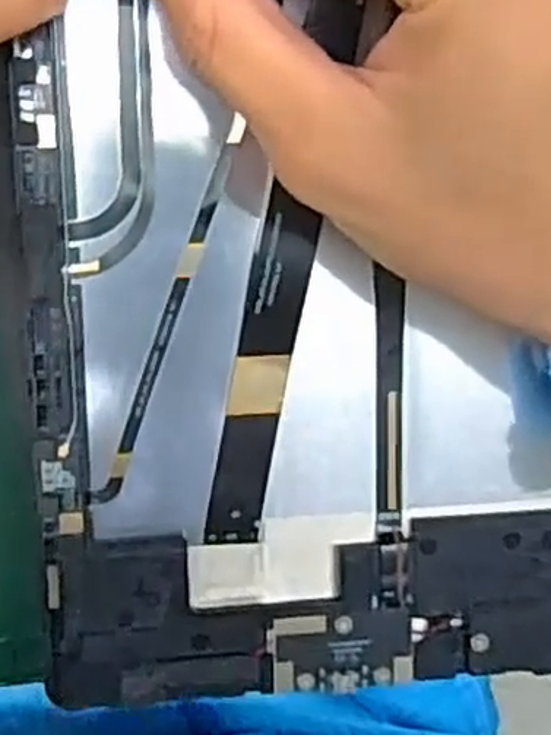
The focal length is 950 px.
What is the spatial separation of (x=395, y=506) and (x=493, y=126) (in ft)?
0.364

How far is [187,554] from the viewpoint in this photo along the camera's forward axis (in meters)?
0.244

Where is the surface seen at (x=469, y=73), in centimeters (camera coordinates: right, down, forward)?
(3.4, -5.2, 16.8)

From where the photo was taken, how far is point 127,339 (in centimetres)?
23.0

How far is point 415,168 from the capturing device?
0.187m

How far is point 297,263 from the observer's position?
0.230m

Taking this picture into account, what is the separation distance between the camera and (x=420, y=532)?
25.3 centimetres

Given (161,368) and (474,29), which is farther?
(161,368)

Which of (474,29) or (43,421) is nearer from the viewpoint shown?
(474,29)

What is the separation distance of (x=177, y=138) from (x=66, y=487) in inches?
3.51

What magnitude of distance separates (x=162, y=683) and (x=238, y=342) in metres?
0.089

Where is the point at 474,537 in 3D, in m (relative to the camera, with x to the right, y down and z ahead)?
(0.050, 0.042, 0.255)

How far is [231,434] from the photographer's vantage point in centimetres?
24.1

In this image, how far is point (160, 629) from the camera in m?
0.246

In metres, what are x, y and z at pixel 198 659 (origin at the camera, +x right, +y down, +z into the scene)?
(-0.020, 0.074, 0.250)

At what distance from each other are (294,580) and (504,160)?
0.123 m

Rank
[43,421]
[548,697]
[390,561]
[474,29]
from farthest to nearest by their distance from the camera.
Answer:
[548,697], [390,561], [43,421], [474,29]

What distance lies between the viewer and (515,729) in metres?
1.242

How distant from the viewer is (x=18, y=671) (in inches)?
10.41

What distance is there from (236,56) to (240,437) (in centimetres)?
9.7

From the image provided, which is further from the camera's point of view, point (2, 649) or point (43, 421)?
point (2, 649)

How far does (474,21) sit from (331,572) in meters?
0.145

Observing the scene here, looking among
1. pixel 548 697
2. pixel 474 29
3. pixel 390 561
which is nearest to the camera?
pixel 474 29
